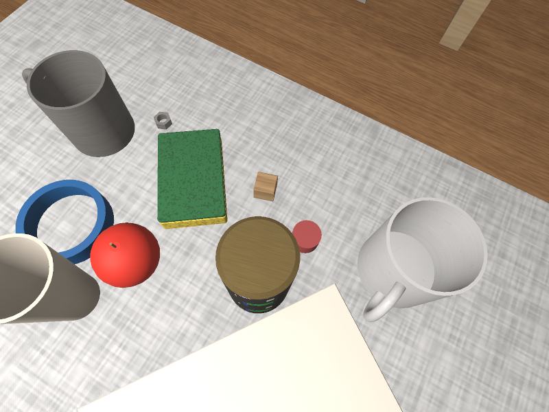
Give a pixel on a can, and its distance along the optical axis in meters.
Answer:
(257, 263), 0.266 meters

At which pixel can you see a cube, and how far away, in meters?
(265, 186), 0.399 meters

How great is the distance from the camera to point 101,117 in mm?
377

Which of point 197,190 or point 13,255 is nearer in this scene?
point 13,255

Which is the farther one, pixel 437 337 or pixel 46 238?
pixel 46 238

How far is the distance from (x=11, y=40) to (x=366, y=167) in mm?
529

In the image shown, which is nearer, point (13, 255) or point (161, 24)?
point (13, 255)

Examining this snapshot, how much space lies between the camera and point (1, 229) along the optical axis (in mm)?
393

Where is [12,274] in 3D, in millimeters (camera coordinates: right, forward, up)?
(-232, 309, -60)

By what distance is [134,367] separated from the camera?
0.345 meters

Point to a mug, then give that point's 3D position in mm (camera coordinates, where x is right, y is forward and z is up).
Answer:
(423, 254), at (169, 396, -55)

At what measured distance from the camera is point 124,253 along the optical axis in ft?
1.077

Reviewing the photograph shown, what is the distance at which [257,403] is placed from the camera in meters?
0.283

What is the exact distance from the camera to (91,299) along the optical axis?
0.349 meters

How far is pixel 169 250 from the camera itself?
0.391 meters

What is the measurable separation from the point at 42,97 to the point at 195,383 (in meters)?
0.335

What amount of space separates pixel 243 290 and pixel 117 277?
5.70 inches

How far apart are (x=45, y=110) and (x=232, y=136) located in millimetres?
203

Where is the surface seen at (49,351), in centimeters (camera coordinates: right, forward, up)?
(-22.5, 34.8, -14.5)

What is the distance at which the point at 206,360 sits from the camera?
29.3cm

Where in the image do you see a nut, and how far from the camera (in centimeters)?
[162, 117], 45.2 centimeters
